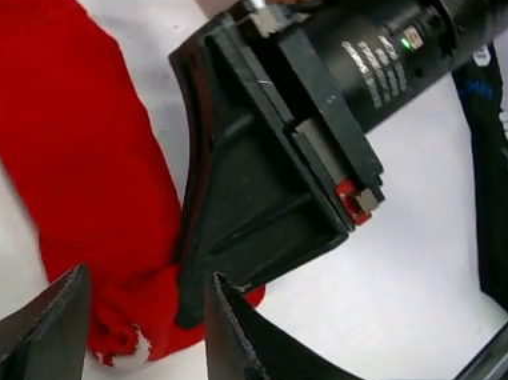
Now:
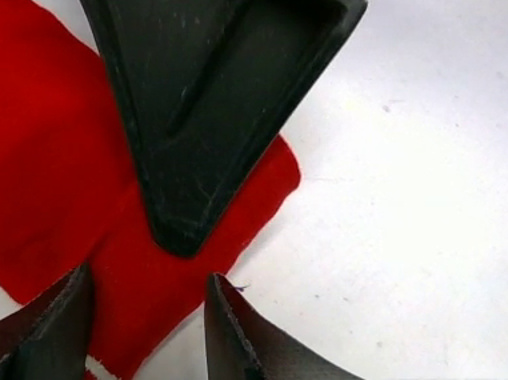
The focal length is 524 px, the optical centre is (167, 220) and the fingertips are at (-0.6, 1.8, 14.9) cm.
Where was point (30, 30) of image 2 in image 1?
[131, 114]
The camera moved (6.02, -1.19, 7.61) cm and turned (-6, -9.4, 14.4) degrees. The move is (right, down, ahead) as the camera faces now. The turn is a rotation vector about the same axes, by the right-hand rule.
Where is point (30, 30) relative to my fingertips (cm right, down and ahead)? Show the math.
Same point in image 1: (131, 114)
Lens distortion: small
Without the rotation = (131, 114) rotated by (6, 9.4, -14.4) degrees = (184, 58)
Disparity in x = 184 − 30 = 154 px
Pixels from centre = 184 − 167 = 17 px
Depth = (focal length × move right − pixels from centre × move ahead) ÷ disparity = (524 × 6.02 − 17 × 7.61) ÷ 154 = (3154.48 − 129.37) ÷ 154 = 3025.11 ÷ 154 = 19.6 cm
Right of the camera = (x − centre x) × depth ÷ focal length = (30 − 167) × 19.6 ÷ 524 = -5.1 cm
Down from the camera = (y − centre y) × depth ÷ focal length = (30 − 220) × 19.6 ÷ 524 = -7.1 cm
From the fingertips = (right, down, depth) − fingertips = (-5.1, -7.1, 19.6) − (-0.6, 1.8, 14.9) = (-4.5, -8.9, 4.7) cm
Between the fingers? no
